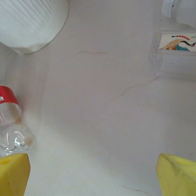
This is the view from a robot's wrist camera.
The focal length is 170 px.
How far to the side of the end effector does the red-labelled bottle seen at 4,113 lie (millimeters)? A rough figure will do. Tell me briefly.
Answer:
180 millimetres left or so.
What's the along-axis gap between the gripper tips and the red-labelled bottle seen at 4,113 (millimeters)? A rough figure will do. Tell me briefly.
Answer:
223 millimetres.
